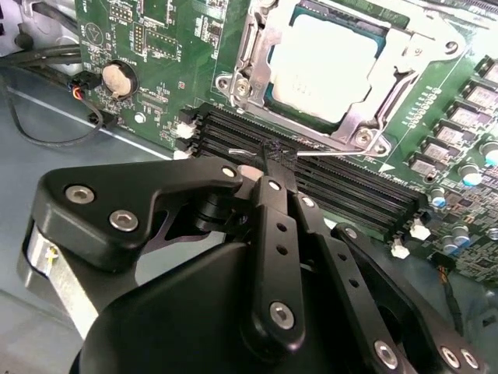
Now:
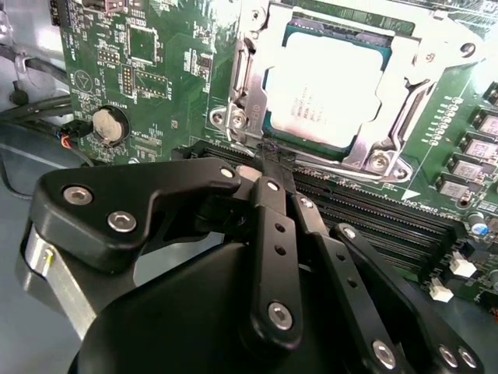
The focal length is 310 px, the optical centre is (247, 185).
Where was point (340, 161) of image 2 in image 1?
[329, 134]
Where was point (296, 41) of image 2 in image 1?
[303, 23]
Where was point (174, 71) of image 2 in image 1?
[185, 35]
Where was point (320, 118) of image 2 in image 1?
[317, 94]
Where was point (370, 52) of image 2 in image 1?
[367, 40]
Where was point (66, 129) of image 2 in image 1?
[77, 81]
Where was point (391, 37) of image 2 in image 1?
[387, 29]
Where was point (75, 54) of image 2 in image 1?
[87, 7]
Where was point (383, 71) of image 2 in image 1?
[376, 58]
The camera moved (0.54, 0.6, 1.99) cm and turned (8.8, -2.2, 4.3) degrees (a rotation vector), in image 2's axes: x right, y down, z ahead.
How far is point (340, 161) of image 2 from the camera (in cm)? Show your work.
Match in image 1: (329, 134)
Lens distortion: small
With the camera's turn undone = (329, 134) rotated by (-8.8, 2.2, -4.3) degrees = (338, 175)
Parallax in y = 175 - 161 = 14 px
Pixels from centre = 175 - 185 = -10 px
Depth = (focal length · move down - pixels from centre · move ahead) / parallax = (310 · 0.6 - (-10) · 1.99) / 14 = (186 - (-19.9)) / 14 = 205.9 / 14 = 14.7 cm
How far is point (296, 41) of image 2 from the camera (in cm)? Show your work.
Match in image 1: (303, 23)
Lens distortion: small
With the camera's turn undone = (303, 23) rotated by (-8.8, 2.2, -4.3) degrees = (301, 75)
Parallax in y = 75 - 41 = 34 px
Pixels from centre = 75 - 185 = -110 px
Depth = (focal length · move down - pixels from centre · move ahead) / parallax = (310 · 0.6 - (-110) · 1.99) / 34 = (186 - (-218.9)) / 34 = 404.9 / 34 = 11.9 cm
